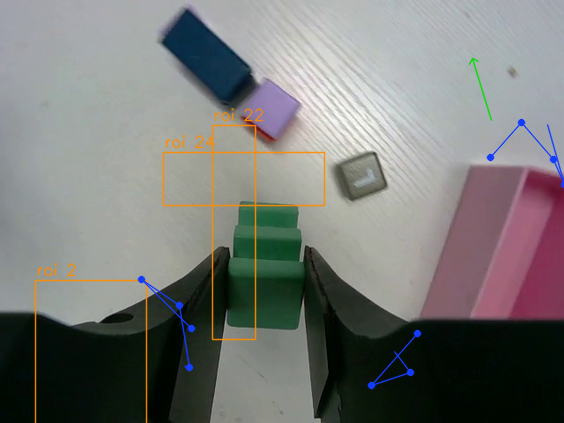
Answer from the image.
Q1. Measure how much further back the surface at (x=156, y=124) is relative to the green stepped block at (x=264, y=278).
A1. 15.5cm

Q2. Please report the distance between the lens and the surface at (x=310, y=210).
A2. 28.8cm

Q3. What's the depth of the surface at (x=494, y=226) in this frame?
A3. 21.9cm

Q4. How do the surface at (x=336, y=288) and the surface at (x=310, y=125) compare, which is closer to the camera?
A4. The surface at (x=336, y=288)

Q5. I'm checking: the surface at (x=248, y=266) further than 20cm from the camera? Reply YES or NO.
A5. NO

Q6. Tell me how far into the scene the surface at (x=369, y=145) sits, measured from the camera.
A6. 27.6cm

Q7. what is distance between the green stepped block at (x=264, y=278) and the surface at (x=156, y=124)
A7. 20.8cm

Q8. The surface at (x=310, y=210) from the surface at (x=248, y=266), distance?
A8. 16.2cm

